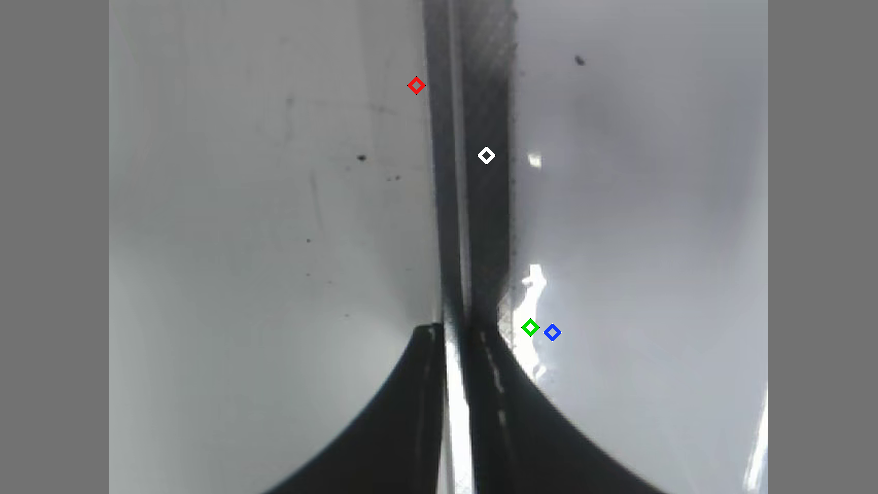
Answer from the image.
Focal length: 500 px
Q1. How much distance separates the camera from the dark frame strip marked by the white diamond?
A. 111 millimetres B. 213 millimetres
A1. A.

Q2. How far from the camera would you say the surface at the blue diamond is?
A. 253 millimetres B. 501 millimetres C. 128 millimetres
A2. C.

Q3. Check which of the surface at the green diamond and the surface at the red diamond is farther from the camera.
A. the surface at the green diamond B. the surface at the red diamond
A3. A.

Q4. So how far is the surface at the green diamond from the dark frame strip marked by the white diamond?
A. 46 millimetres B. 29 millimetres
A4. A.

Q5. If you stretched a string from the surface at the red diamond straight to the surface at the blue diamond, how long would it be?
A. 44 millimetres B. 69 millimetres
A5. B.

